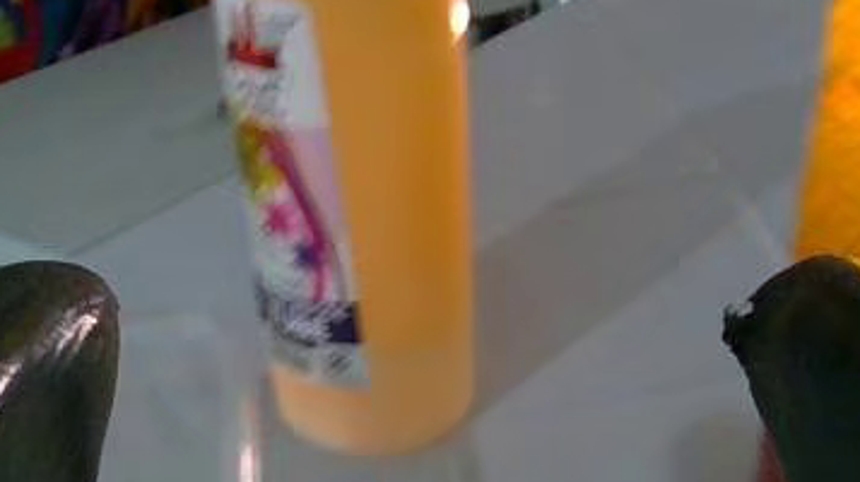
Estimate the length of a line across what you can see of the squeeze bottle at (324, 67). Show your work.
Physical span ≈ 5.2 cm
Endpoints: (220, 71), (466, 62)
Span in pixels = sqrt((466 - 220)^2 + (71 - 62)^2) = 246 px
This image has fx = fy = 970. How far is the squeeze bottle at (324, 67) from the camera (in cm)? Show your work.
Depth = focal length * physical span / span in pixels = 970 * 5.2 / 246 = 20.5 cm
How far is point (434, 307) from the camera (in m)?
0.225
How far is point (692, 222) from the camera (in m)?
0.326
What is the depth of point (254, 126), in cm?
20.5
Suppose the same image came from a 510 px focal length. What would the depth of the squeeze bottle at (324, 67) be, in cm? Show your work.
Depth = focal length * physical span / span in pixels = 510 * 5.2 / 246 = 10.8 cm
